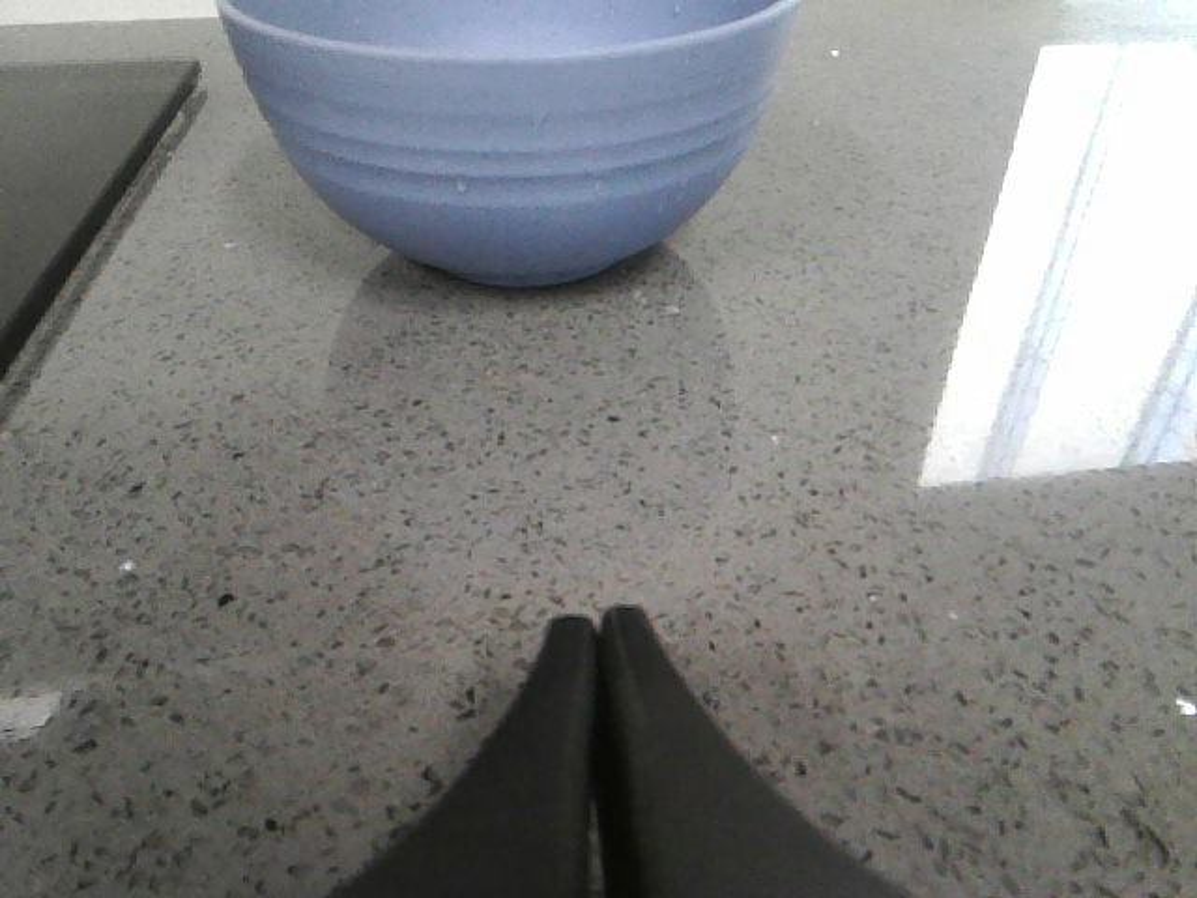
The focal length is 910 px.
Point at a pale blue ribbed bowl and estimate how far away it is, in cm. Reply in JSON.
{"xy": [505, 131], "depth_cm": 19.5}
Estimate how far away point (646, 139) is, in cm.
20.4
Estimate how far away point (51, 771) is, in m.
0.140
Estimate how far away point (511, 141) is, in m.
0.196
